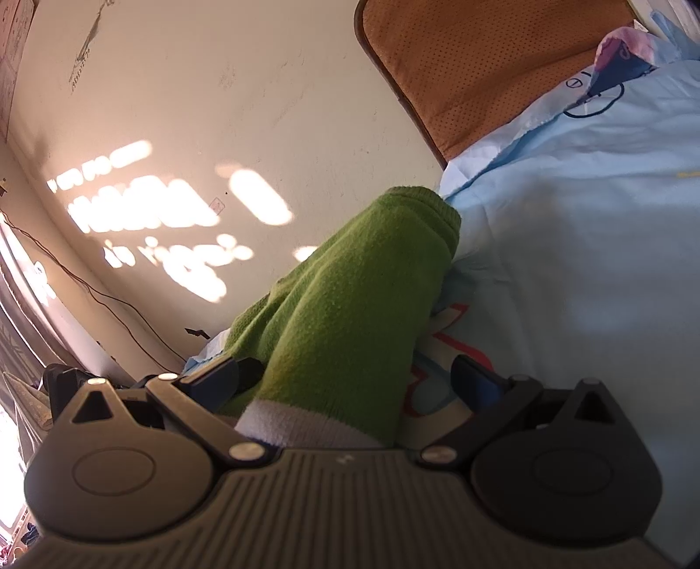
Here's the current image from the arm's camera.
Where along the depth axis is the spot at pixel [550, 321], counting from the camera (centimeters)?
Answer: approx. 13.2 centimeters
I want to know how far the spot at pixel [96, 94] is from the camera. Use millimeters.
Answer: approx. 457 millimeters
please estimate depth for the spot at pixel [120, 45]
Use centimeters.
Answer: approx. 38.6 centimeters
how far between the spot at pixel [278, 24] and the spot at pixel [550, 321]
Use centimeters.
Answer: approx. 47.0 centimeters
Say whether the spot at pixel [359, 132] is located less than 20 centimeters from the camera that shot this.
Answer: no
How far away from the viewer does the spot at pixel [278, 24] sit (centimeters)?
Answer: approx. 34.2 centimeters
